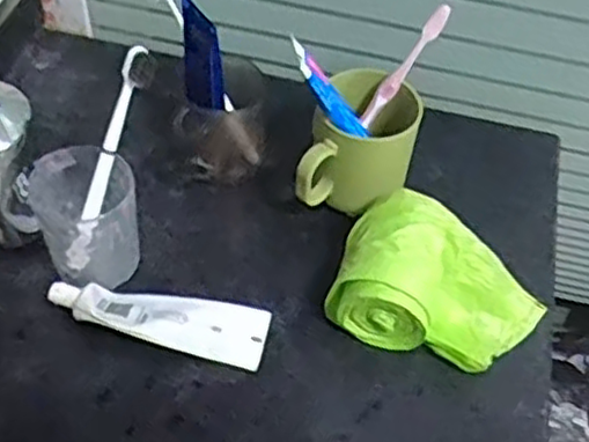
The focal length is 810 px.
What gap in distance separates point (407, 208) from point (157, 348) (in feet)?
0.698

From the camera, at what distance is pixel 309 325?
626 mm

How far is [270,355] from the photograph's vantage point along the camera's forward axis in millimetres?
606

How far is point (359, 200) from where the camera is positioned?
2.230 ft

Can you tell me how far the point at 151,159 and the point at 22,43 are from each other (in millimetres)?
198

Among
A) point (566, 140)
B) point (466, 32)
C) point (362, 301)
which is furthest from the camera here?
point (566, 140)

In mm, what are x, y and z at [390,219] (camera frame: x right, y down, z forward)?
(72, -1, 610)

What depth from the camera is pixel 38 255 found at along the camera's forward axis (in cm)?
65.9

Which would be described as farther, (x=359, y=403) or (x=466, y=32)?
(x=466, y=32)

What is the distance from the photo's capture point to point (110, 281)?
0.639m

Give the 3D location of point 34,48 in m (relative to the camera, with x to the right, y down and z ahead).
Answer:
(-0.257, -0.171, 0.812)

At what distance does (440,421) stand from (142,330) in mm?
226

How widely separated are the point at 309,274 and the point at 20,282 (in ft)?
0.734

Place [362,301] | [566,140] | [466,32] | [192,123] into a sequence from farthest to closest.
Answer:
1. [566,140]
2. [466,32]
3. [192,123]
4. [362,301]

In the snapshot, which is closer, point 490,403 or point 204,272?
point 490,403

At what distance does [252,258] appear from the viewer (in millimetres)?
667

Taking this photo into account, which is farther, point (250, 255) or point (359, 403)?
point (250, 255)

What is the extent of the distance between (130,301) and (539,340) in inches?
12.62

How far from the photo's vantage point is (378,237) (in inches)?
23.57

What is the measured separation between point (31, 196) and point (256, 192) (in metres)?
0.193

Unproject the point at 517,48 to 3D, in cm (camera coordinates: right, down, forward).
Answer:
(20.8, -16.1, 74.8)

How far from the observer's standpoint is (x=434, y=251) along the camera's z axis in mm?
608

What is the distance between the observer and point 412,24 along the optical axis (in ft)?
2.463
